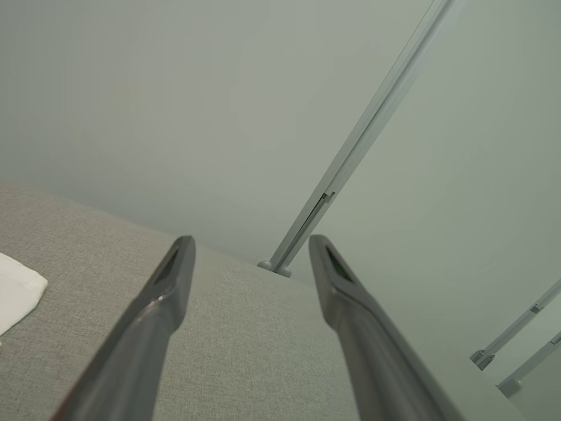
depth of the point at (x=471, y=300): 107.0 cm.
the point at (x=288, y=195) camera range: 76.3 cm.
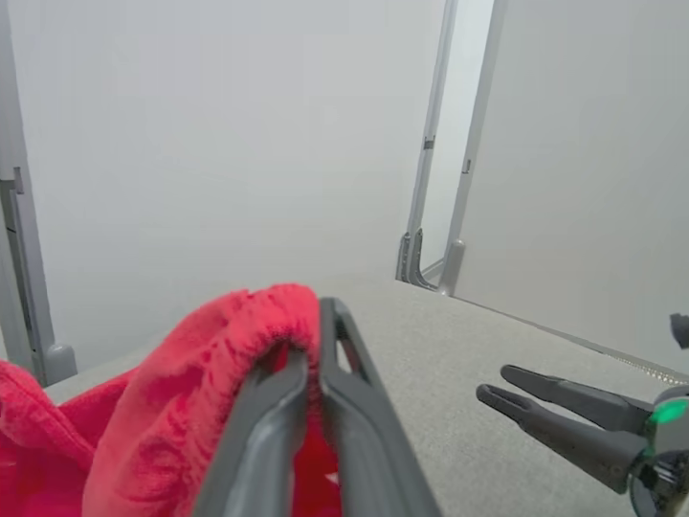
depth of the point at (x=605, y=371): 56.0 cm.
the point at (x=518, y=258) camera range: 99.5 cm.
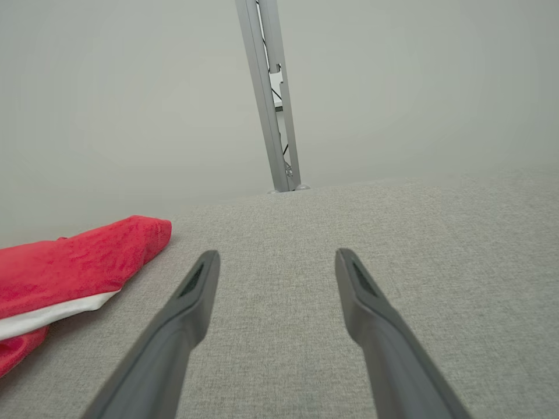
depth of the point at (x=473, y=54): 55.3 cm.
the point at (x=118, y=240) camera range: 25.5 cm.
